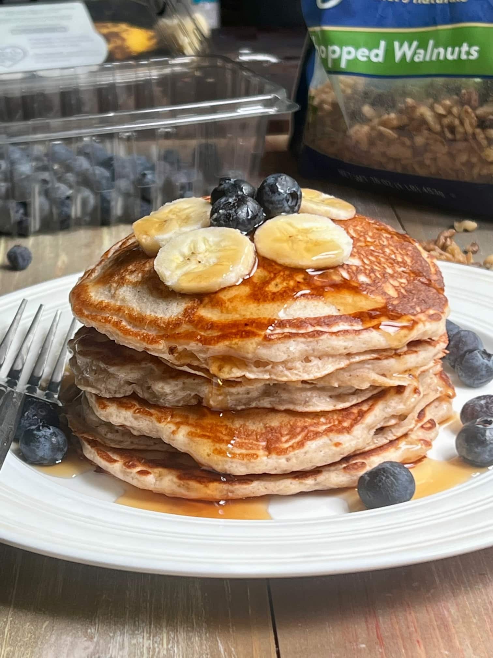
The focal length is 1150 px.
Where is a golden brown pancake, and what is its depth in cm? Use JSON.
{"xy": [244, 486], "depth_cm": 35.1}
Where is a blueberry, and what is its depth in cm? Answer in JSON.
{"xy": [386, 485], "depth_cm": 34.2}
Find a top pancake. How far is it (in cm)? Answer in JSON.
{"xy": [270, 305], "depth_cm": 34.8}
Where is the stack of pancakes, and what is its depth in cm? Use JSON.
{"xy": [262, 370], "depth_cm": 34.5}
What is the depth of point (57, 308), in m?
0.451
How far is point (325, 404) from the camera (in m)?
0.359
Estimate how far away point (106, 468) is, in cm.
36.0
